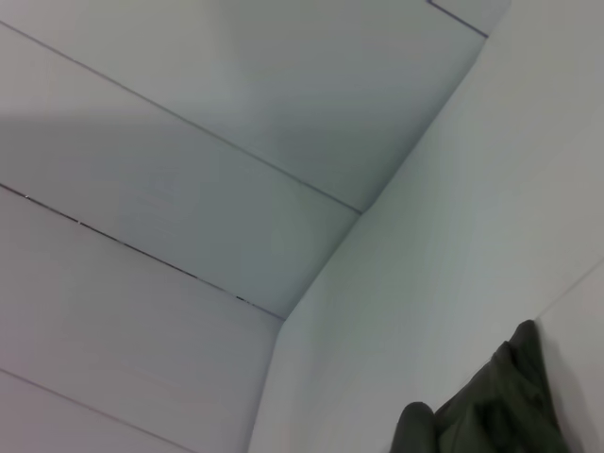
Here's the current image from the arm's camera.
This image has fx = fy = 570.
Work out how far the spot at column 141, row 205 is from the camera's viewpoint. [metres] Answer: 1.218 meters
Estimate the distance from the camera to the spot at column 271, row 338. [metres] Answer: 1.300 meters
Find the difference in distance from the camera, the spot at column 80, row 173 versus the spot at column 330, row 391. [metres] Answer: 0.385 meters
